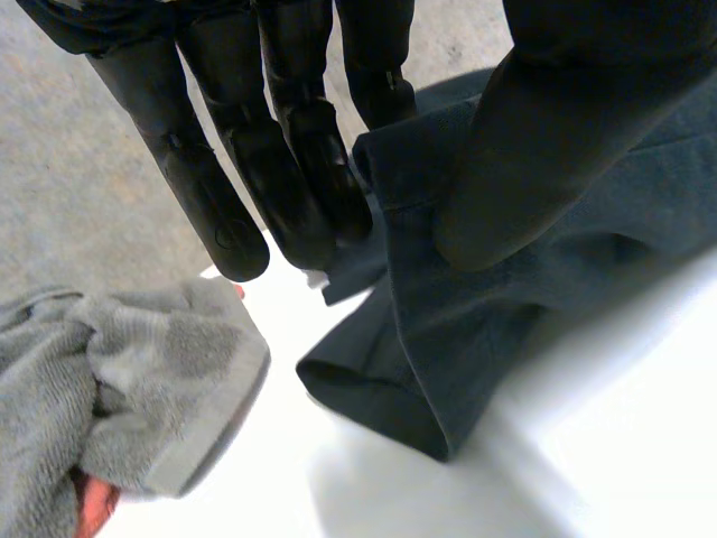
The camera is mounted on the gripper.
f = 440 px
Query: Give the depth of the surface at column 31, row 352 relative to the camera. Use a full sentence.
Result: The surface at column 31, row 352 sits 29.1cm from the camera.
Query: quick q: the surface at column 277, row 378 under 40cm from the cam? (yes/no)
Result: yes
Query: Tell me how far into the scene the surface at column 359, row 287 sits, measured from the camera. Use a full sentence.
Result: The estimated depth of the surface at column 359, row 287 from the camera is 34.5cm.
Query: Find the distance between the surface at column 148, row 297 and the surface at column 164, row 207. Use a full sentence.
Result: The straight-line distance between the surface at column 148, row 297 and the surface at column 164, row 207 is 31.8cm.
